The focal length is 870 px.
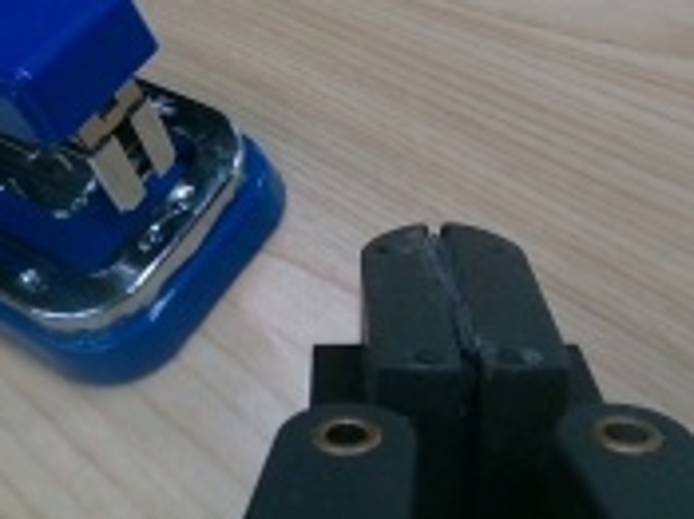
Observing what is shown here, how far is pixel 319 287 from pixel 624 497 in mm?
103

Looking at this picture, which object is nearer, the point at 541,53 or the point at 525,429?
the point at 525,429

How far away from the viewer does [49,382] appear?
15.9 cm

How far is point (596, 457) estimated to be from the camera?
6.9 cm

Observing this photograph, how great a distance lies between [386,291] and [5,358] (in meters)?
0.100

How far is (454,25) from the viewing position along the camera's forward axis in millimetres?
201

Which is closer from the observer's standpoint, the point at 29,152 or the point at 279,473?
the point at 279,473

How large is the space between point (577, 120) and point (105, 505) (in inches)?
4.64

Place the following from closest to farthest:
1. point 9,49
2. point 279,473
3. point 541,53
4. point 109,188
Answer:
1. point 279,473
2. point 9,49
3. point 109,188
4. point 541,53

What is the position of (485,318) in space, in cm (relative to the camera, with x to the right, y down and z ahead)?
(1.4, 0.6, 8.4)

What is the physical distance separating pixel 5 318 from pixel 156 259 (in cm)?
3.0

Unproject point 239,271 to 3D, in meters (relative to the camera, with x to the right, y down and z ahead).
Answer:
(-0.020, 0.002, 0.166)

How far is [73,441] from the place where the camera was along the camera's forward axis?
151mm

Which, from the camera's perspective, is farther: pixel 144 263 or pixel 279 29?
pixel 279 29

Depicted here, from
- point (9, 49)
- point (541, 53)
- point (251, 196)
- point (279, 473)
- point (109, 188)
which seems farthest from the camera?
point (541, 53)

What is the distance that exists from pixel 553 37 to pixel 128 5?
10.4cm

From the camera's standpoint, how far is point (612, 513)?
6.3 cm

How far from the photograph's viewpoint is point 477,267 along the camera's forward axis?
94 mm

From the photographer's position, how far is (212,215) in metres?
0.157

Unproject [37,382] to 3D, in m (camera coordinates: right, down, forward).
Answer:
(-0.056, 0.022, 0.159)

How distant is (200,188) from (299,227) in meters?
0.024

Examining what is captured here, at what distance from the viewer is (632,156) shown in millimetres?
172

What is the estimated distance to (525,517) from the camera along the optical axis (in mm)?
78
